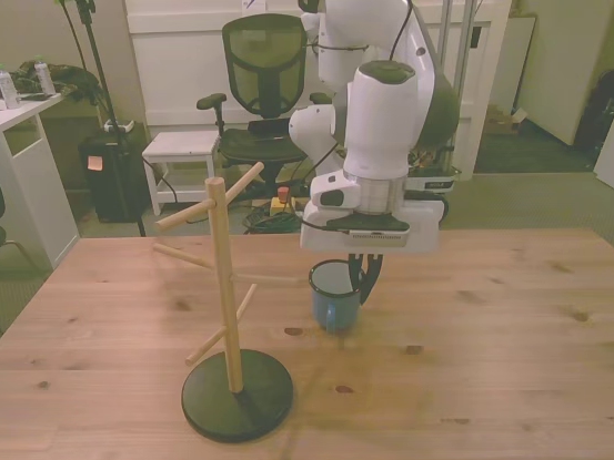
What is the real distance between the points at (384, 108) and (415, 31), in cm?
23.7
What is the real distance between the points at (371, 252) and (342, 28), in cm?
37.8
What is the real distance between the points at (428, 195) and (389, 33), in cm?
28.3
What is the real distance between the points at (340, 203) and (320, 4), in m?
0.491
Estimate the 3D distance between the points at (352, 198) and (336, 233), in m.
0.066
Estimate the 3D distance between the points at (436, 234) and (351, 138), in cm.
18.9
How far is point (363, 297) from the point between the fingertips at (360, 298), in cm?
1.6
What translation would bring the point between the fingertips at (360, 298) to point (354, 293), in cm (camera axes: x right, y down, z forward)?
-1.2, -1.0, -1.8
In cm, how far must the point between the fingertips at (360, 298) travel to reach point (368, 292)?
2.6
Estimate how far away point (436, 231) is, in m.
0.617
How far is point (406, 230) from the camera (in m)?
0.620
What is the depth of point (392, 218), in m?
0.613
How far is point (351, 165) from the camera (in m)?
0.573
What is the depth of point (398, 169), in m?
0.559
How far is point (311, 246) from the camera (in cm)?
64.4
